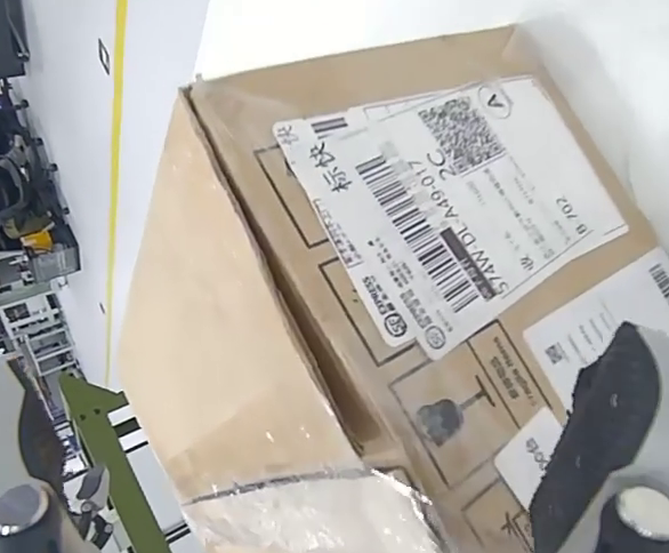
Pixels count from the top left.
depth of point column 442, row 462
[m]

0.141

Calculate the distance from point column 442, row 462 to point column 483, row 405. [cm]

2.2

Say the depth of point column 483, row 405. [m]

0.153

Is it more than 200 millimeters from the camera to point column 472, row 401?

No.

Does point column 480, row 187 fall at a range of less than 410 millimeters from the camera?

Yes.

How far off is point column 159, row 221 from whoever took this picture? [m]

0.208

